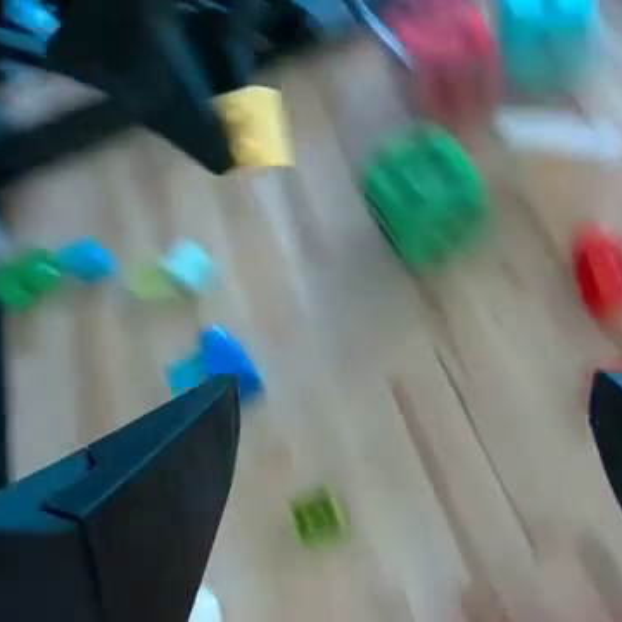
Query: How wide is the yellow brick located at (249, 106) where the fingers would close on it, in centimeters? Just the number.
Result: 2.4
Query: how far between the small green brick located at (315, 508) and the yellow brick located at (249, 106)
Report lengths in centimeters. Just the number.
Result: 26.8
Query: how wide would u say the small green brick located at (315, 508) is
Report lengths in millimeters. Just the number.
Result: 33
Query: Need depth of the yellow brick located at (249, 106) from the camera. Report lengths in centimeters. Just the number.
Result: 22.6
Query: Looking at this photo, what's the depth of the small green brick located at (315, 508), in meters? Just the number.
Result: 0.382
